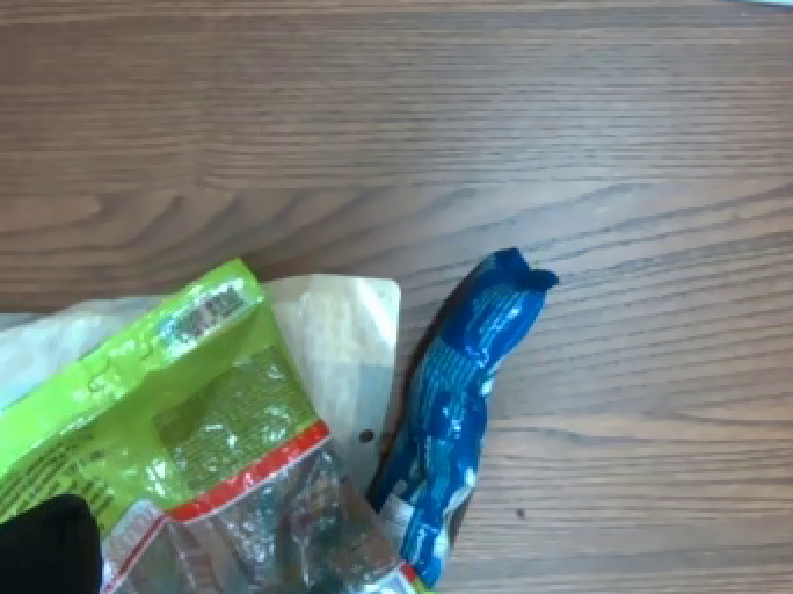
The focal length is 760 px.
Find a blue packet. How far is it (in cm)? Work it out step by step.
Pixel: (495, 305)
Opposite edges: (397, 548), (516, 249)
Apparent size = sqrt((516 - 397)^2 + (548 - 249)^2) = 322 px
Actual size ≈ 15.4 cm
Depth = focal length * actual size / apparent size = 760 * 15.4 / 322 = 36.3 cm
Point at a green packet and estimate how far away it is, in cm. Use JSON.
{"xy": [263, 588], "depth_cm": 31.8}
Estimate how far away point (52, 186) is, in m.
0.374
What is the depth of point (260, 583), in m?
0.317
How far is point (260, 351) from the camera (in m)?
0.330
